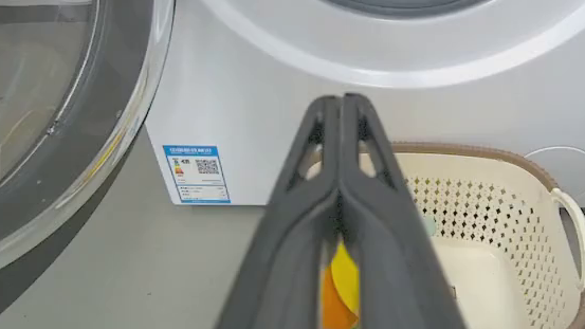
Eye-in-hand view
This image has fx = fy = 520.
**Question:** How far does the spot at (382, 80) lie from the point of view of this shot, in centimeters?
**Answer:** about 55.2 centimetres

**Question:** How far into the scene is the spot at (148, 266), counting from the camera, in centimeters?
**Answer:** about 72.0 centimetres

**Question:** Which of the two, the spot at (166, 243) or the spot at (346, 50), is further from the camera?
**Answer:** the spot at (166, 243)

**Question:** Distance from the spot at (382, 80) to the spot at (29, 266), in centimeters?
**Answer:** about 35.7 centimetres

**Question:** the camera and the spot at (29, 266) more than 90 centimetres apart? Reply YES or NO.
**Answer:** NO

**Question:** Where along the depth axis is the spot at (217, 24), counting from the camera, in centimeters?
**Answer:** about 52.2 centimetres

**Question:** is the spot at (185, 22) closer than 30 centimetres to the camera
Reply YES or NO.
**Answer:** NO

